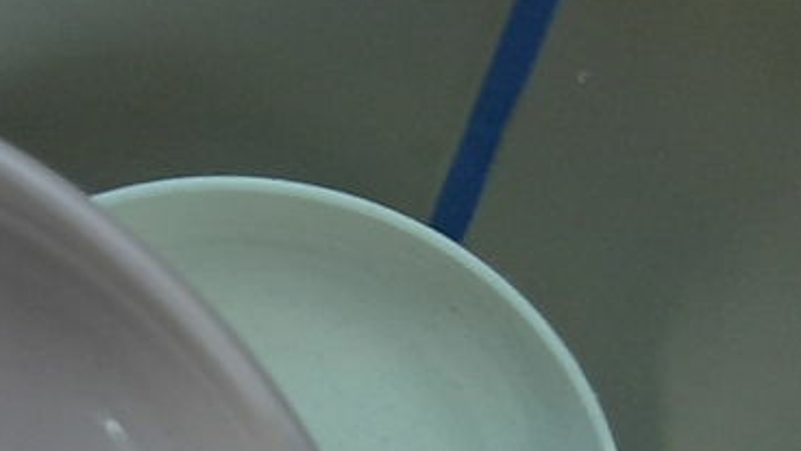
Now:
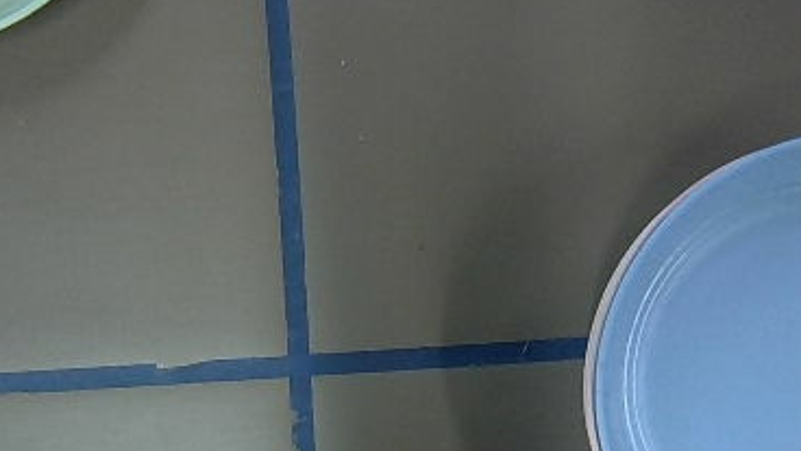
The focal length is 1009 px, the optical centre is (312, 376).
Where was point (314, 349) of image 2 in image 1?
out of view
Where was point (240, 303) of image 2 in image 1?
out of view
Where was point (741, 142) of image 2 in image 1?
[292, 147]
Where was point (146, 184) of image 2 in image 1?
out of view
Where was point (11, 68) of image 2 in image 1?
out of view
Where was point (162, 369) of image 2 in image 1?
out of view
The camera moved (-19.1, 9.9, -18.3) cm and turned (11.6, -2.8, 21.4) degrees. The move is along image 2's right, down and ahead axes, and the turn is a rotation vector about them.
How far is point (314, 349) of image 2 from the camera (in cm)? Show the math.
In image 1: out of view, so can't triangulate
Depth by eye ≈ 45.2 cm
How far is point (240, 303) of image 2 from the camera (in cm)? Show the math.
In image 1: out of view, so can't triangulate
Depth by eye ≈ 45.0 cm
